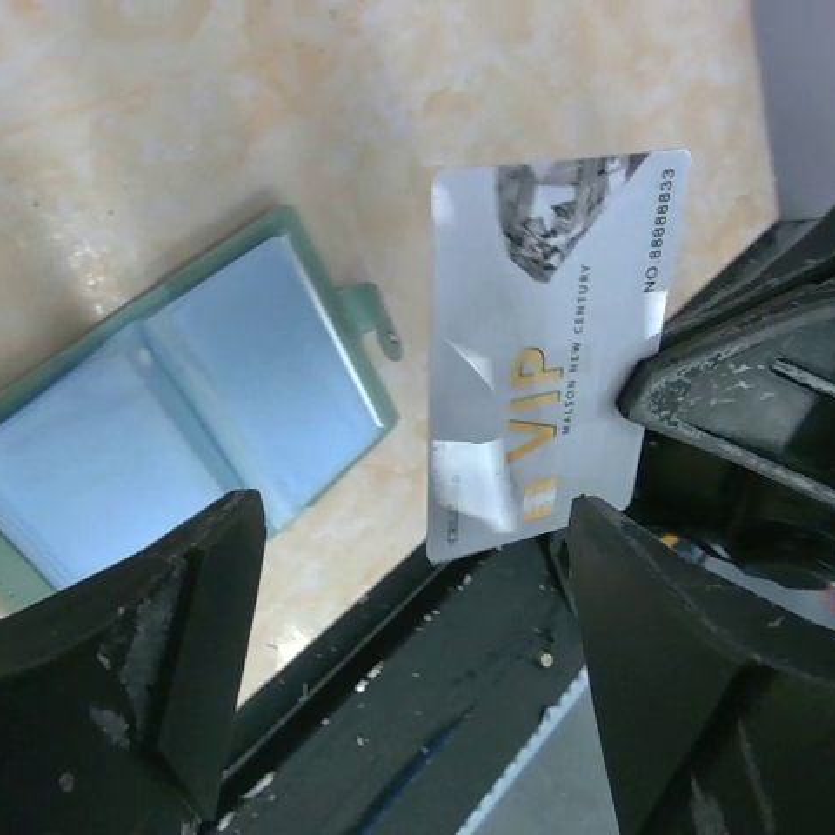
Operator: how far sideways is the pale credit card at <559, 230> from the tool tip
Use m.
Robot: right by 0.026 m
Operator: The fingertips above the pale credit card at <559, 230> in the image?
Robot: no
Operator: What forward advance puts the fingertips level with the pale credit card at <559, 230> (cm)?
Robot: about 3.0 cm
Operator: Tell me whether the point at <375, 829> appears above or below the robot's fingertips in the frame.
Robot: below
